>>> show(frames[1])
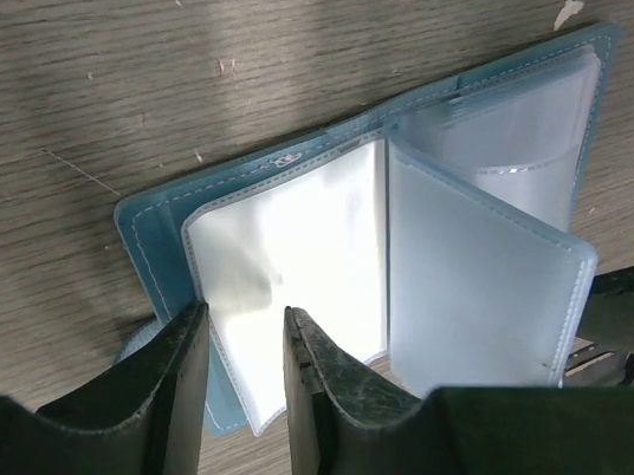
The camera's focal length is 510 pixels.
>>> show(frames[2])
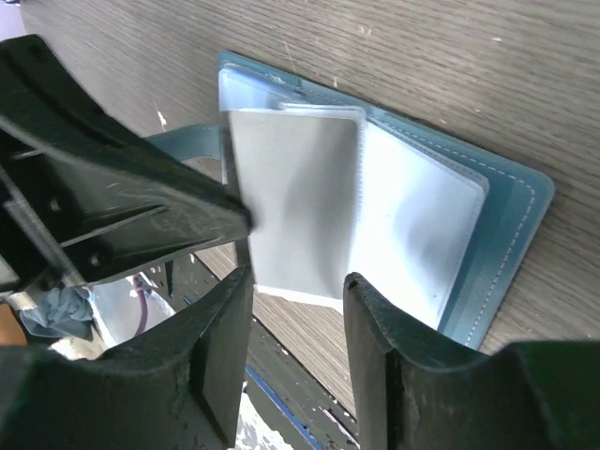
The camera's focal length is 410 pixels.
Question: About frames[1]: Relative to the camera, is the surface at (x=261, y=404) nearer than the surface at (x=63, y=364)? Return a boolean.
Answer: False

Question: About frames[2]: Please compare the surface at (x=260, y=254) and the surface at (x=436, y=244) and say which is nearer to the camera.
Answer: surface at (x=436, y=244)

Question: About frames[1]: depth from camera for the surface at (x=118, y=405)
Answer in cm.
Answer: 7.1

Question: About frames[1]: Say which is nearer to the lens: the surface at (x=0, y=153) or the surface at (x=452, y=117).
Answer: surface at (x=0, y=153)

